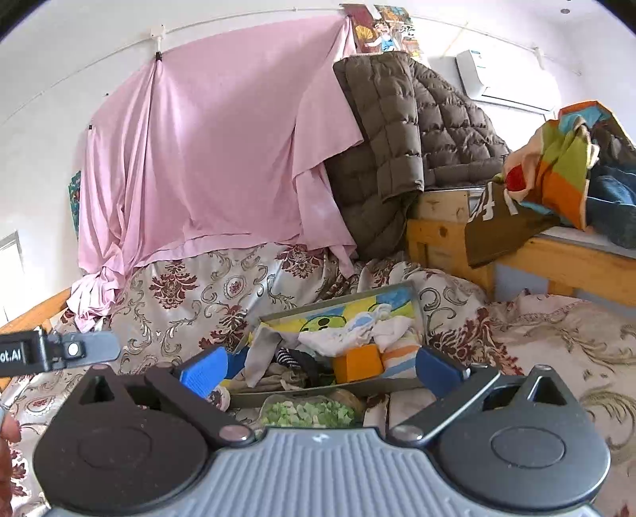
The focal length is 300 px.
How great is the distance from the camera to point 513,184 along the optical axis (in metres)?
0.382

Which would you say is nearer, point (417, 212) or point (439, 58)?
point (417, 212)

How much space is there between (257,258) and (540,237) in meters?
0.662

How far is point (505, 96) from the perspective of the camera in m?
1.181

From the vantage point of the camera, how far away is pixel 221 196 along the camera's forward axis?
103.3cm

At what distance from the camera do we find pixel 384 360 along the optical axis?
0.349 m

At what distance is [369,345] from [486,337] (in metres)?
0.146

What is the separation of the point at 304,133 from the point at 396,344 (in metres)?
0.756

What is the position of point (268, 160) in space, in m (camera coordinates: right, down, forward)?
(-0.206, -0.445, 1.059)

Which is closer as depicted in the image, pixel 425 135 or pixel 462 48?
pixel 425 135

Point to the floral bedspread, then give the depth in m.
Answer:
(179,294), 0.712 m

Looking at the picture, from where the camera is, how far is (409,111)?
2.094 feet

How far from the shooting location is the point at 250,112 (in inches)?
40.16

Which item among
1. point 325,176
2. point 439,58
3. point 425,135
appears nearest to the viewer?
point 425,135

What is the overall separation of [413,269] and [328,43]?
1.116 metres

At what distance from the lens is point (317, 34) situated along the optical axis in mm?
1012

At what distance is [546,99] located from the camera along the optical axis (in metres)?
1.191

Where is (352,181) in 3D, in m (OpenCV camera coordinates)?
(0.087, -0.273, 0.823)
